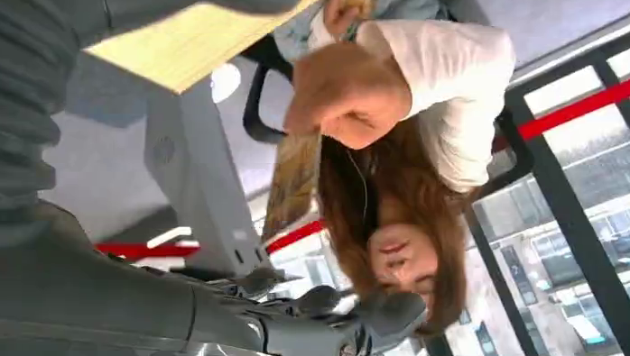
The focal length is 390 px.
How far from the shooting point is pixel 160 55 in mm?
530

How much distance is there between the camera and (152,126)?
1302 millimetres

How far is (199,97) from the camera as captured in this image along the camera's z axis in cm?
138.8

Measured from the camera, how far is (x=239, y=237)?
1177 mm

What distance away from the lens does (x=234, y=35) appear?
547 millimetres

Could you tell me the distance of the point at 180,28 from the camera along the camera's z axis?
1.645ft

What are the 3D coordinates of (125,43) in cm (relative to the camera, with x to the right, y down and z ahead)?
(-23.4, -16.6, 49.1)

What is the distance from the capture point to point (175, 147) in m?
1.238

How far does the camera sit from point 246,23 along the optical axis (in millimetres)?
536

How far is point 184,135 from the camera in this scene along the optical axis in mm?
1232
